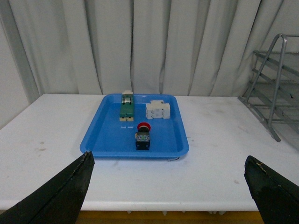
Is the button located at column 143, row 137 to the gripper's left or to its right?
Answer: I'd say left.
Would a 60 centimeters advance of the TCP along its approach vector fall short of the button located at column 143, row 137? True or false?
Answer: false
